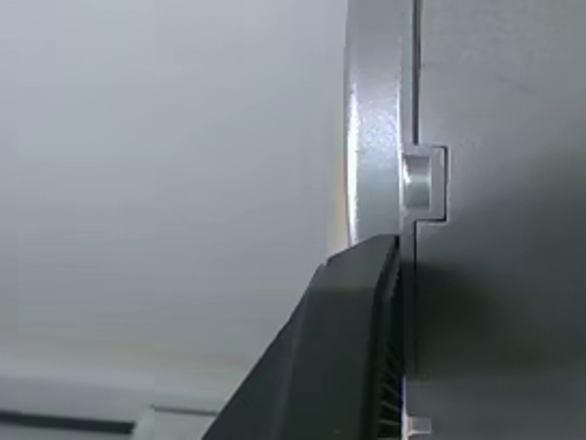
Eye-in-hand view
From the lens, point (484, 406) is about 3.8 in away.
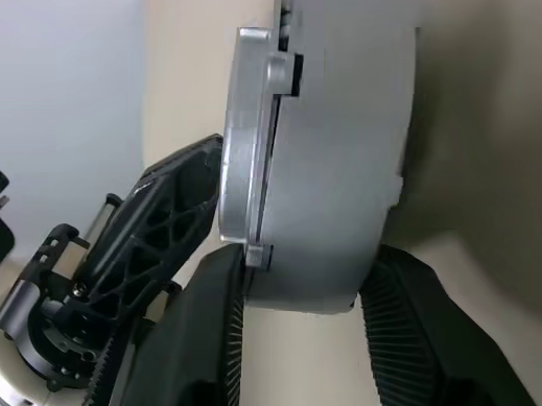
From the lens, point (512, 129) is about 3.4 in away.
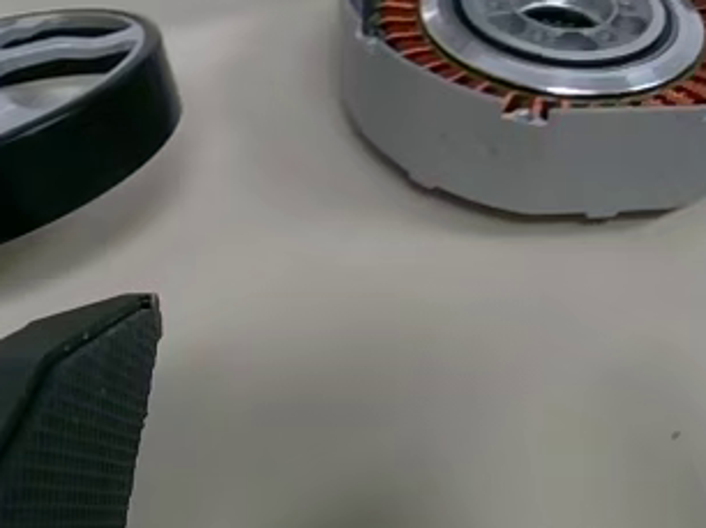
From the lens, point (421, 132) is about 6.6 in away.
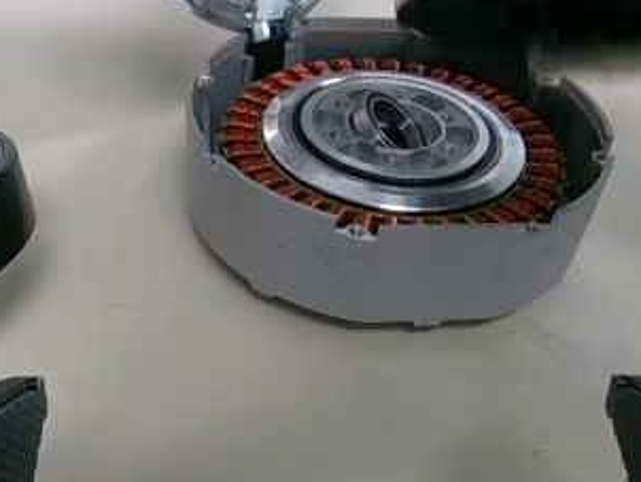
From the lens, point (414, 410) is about 6.1 in away.
